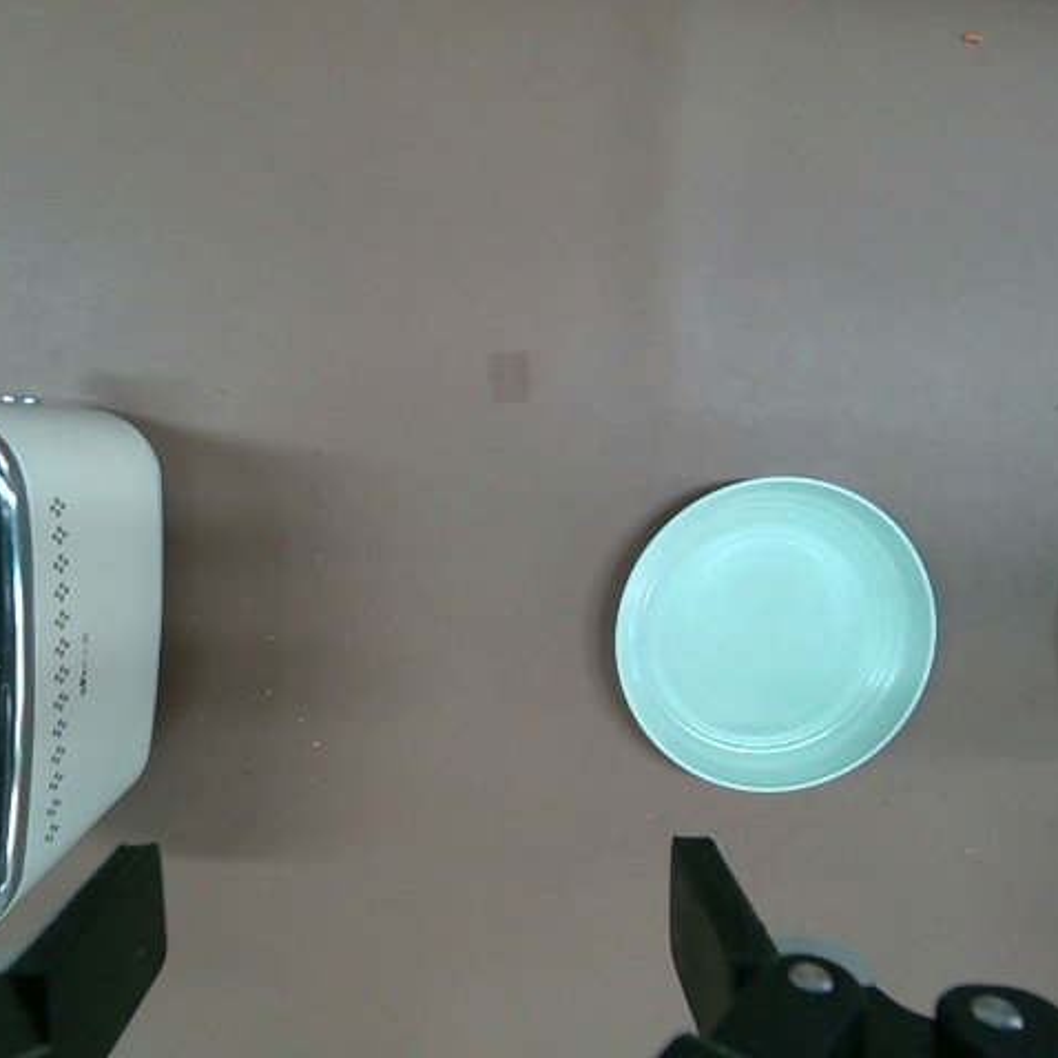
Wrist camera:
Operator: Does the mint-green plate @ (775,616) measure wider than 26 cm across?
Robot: no
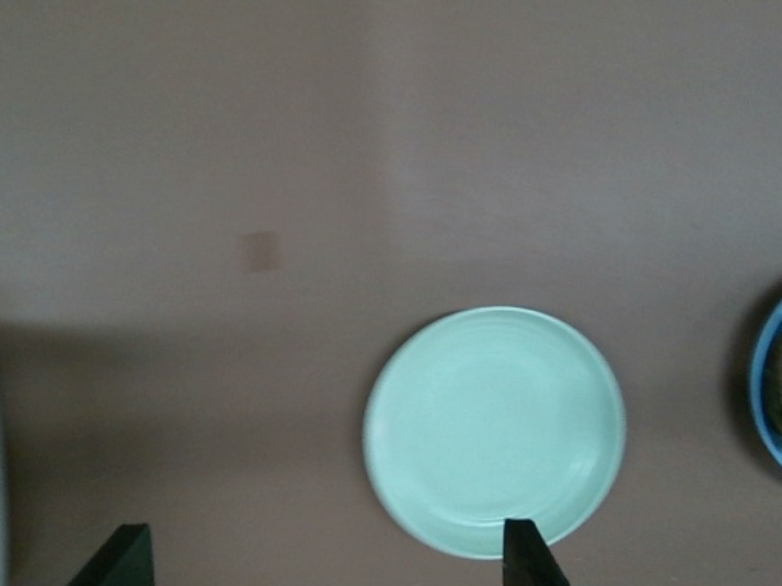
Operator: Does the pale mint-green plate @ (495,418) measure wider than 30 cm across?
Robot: no
